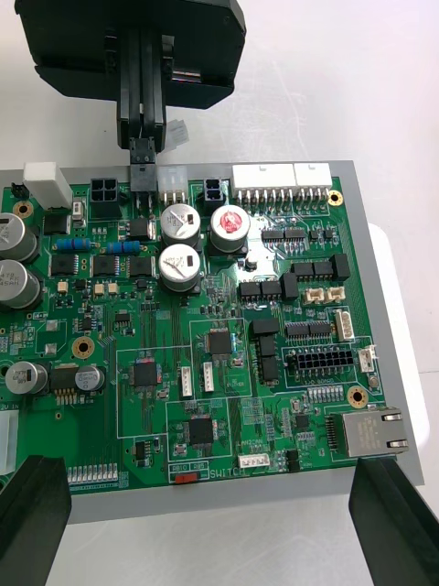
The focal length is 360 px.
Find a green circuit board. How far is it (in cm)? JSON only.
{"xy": [315, 357], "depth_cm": 15.3}
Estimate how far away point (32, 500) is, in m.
0.082
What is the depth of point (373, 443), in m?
0.140
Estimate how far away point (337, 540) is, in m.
0.282
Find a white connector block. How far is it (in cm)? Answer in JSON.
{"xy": [48, 186], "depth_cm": 15.5}
